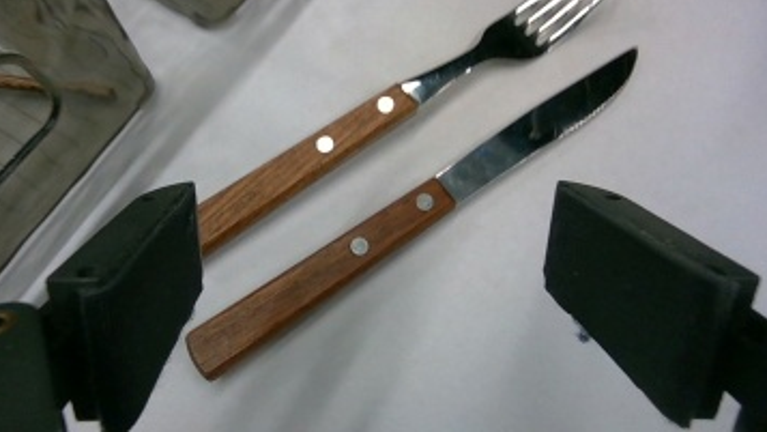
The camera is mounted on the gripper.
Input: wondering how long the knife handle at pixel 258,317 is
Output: approximately 9.6 centimeters
